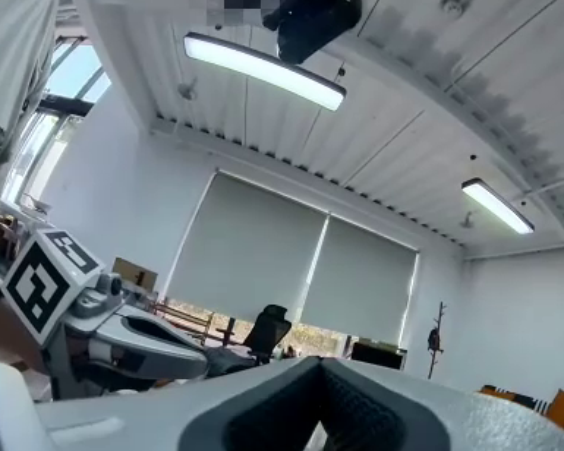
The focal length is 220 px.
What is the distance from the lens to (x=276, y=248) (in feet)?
9.674

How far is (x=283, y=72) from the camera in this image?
1.279 m

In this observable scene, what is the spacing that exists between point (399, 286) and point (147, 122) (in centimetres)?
430.3

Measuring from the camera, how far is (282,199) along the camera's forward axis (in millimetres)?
3125

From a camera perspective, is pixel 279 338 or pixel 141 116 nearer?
pixel 279 338

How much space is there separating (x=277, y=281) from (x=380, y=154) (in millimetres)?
1964

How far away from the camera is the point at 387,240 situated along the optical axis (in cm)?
319.5

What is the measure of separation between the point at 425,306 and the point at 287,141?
3103 millimetres

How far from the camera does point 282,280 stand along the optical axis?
2.854 m

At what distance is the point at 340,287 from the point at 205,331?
182.8 cm

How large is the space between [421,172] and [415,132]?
1.873 ft

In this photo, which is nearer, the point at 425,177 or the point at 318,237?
the point at 425,177

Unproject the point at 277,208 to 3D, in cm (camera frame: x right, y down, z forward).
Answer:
(-6.3, -23.4, 308.4)

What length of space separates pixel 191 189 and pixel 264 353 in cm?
219.3

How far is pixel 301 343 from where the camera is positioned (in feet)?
8.817

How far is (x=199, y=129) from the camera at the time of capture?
2886 millimetres

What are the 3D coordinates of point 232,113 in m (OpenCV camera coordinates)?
(-0.573, -1.239, 2.383)

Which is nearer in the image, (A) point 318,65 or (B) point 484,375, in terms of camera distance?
(A) point 318,65

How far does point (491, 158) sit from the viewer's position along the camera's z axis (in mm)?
1236

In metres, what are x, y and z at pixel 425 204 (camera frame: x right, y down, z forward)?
(1.850, -0.319, 2.513)

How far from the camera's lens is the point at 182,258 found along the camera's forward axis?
274.7 cm
